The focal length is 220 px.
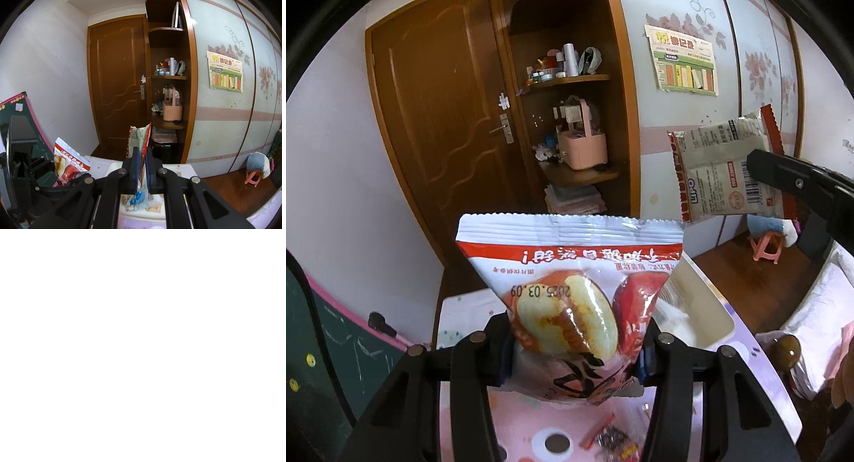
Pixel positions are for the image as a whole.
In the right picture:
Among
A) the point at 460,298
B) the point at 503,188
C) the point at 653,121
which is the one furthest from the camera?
the point at 503,188

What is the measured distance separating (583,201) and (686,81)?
81.9 cm

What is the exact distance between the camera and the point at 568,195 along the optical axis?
3.988 ft

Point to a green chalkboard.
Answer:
[307, 337]

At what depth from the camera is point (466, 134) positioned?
1.095 meters

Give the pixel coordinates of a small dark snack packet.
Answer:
[613,439]

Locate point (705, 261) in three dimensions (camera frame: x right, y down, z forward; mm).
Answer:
(961, 144, 1316)

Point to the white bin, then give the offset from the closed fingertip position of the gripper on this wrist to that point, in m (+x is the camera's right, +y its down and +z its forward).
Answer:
[705, 313], offset (0.255, 0.100, 0.203)

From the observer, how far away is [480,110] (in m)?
1.039

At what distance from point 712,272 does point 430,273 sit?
6.360 feet

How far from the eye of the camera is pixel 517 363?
71mm

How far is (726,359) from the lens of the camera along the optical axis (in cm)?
5.6

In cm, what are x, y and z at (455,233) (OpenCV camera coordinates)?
(-82.2, -5.0, 144.0)

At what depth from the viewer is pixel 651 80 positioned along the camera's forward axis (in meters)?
0.616

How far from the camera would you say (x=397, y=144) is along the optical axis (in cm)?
96.1

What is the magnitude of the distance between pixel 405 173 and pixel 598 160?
1.207 metres

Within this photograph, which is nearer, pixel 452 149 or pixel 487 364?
pixel 487 364

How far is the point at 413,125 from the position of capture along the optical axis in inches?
36.88

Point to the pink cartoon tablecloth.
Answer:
(535, 420)

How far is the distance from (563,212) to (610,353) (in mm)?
1083

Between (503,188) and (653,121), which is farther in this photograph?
(503,188)
